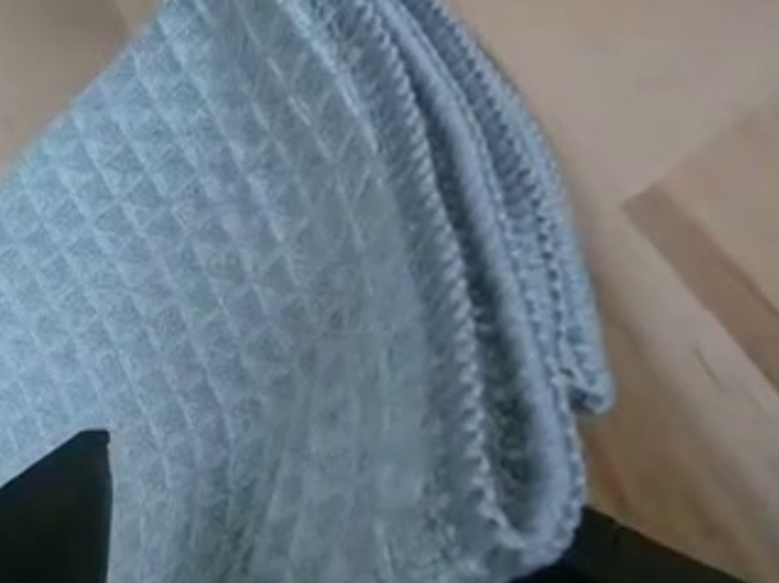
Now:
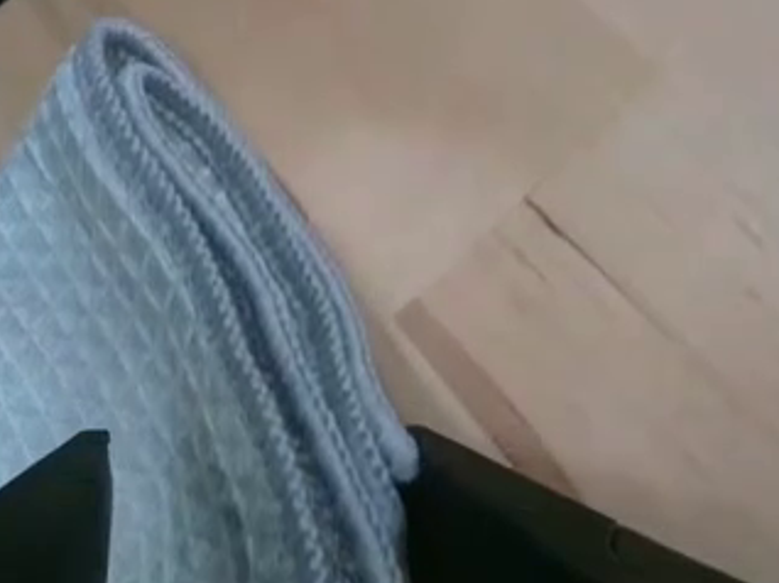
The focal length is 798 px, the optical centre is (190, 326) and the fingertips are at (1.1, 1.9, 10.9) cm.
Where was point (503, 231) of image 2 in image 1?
out of view
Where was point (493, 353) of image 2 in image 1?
[755, 249]
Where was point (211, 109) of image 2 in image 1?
out of view
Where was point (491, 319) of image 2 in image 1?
[757, 208]
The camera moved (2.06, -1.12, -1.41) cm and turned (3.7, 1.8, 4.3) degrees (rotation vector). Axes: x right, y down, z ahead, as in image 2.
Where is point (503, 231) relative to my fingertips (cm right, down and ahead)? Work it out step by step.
In image 1: out of view, so can't triangulate
Estimated depth ≈ 10.8 cm
Right of the camera = (x - centre x) · depth / focal length = (503 - 190) · 10.8 / 798 = 4.2 cm
Down from the camera = (y - centre y) · depth / focal length = (231 - 326) · 10.8 / 798 = -1.3 cm
From the fingertips = (right, down, depth) - fingertips = (4.2, -1.3, 10.8) - (1.1, 1.9, 10.9) = (3.1, -3.2, -0.1) cm
Would closing now pinch that exact spot? no
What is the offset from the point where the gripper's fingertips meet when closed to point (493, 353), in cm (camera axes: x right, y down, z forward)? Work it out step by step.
In image 1: (755, 249)
Lens distortion: small
Without the rotation = (755, 249) rotated by (-3.7, -1.8, -4.3) degrees = (710, 262)
Shift in x = 710 - 493 = 217 px
Pixels from centre = 710 - 190 = 520 px
Depth = (focal length · move right - pixels from centre · move ahead) / shift = (798 · 2.06 - 520 · (-1.41)) / 217 = (1643.88 - (-733.2)) / 217 = 2377.08 / 217 = 11.0 cm
Right of the camera = (x - centre x) · depth / focal length = (493 - 190) · 11.0 / 798 = 4.2 cm
Down from the camera = (y - centre y) · depth / focal length = (353 - 326) · 11.0 / 798 = 0.4 cm
From the fingertips = (right, down, depth) - fingertips = (4.2, 0.4, 11.0) - (1.1, 1.9, 10.9) = (3.1, -1.5, 0.1) cm
Would closing now pinch that exact spot? maybe
